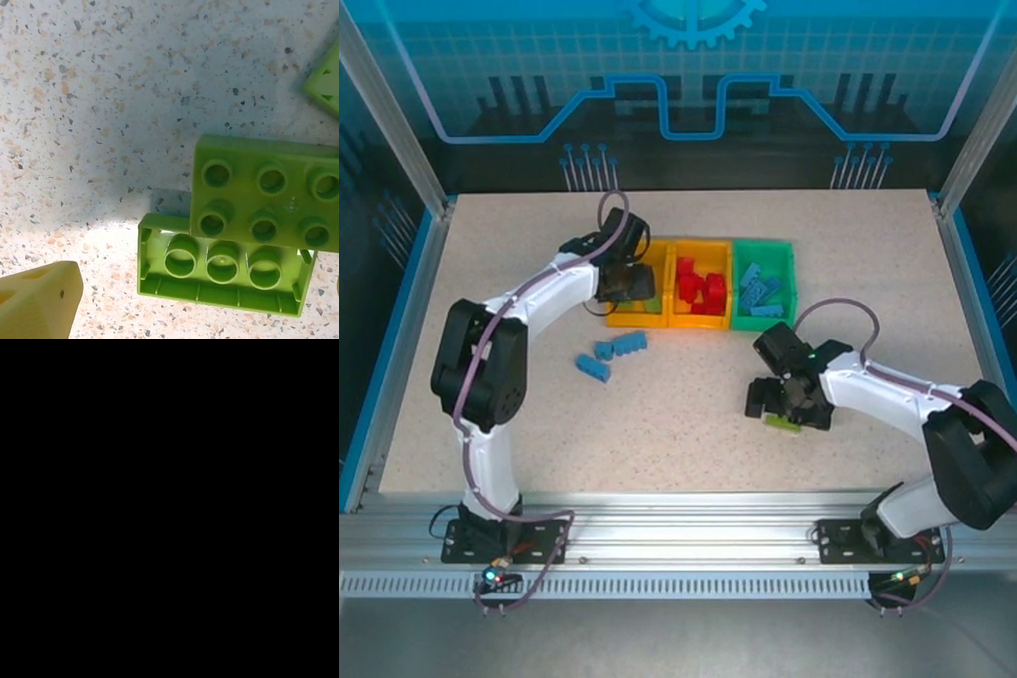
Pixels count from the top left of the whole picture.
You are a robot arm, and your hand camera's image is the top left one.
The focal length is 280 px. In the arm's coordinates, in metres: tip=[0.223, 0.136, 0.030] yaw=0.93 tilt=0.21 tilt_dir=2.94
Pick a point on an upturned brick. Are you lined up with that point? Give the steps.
Upturned brick: pixel (225, 265)
Where the gripper would land: (212, 253)
Error right in the image: about 0.005 m
Error up in the image: about -0.007 m
Image right, in the arm's axes = (cos(yaw), sin(yaw)) = (cos(0.93), sin(0.93)) = (0.598, 0.802)
Image up, in the arm's axes = (-sin(yaw), cos(yaw)) = (-0.802, 0.598)
Move = error right * image right + error up * image up = 0.005 * (0.598, 0.802) + (-0.007) * (-0.802, 0.598) = (0.009, 0.000) m
Goal = tip + move = (0.223, 0.136) + (0.009, 0.000) = (0.232, 0.136) m
Distance to move = sqrt(0.009^2 + 0.000^2) = 0.009 m
Lined up (within 0.02 m)? 0.009 < 0.02, so yes
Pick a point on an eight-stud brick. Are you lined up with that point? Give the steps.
Eight-stud brick: pixel (296, 194)
Where the gripper would land: (212, 253)
Error right in the image: about 0.027 m
Error up in the image: about 0.029 m
Image right, in the arm's axes = (cos(yaw), sin(yaw)) = (cos(0.93), sin(0.93)) = (0.598, 0.802)
Image up, in the arm's axes = (-sin(yaw), cos(yaw)) = (-0.802, 0.598)
Move = error right * image right + error up * image up = 0.027 * (0.598, 0.802) + 0.029 * (-0.802, 0.598) = (-0.007, 0.039) m
Goal = tip + move = (0.223, 0.136) + (-0.007, 0.039) = (0.216, 0.175) m
Distance to move = sqrt((-0.007)^2 + 0.039^2) = 0.040 m
Lined up (within 0.02 m)? 0.040 >= 0.02, so no
